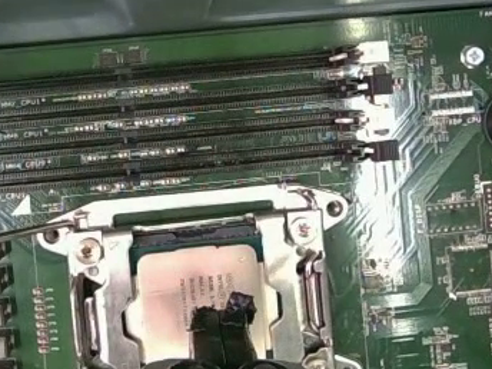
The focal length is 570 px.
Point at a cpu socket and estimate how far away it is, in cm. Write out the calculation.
Position in the image: (152, 259)
Endpoints: (71, 305), (327, 285)
Size in pixels = √((327 − 71)² + (305 − 285)²) = 257 px
Real size ≈ 8.3 cm
Depth = focal length × real size / size in pixels = 570 × 8.3 / 257 = 18.4 cm
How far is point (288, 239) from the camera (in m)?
0.18
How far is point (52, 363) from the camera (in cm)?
18.8
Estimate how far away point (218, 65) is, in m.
0.19
